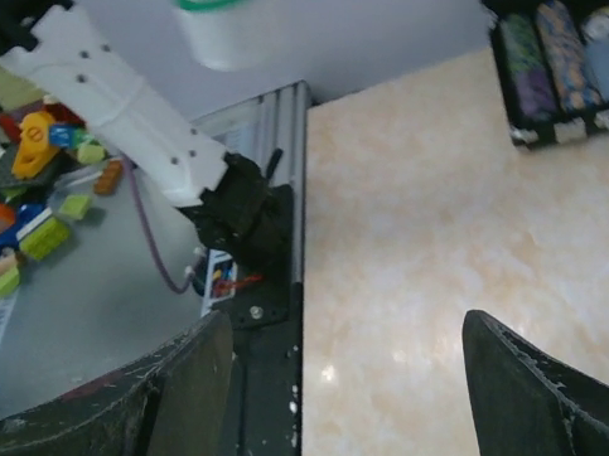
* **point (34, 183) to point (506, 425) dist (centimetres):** 99.4
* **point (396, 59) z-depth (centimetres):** 80.8
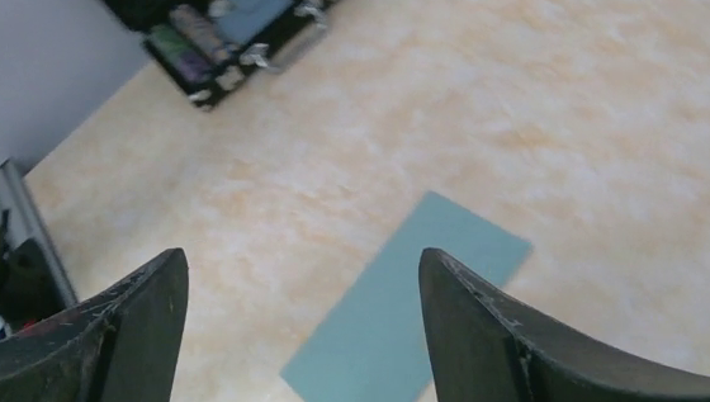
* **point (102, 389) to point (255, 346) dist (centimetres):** 44.3
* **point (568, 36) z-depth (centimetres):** 57.0
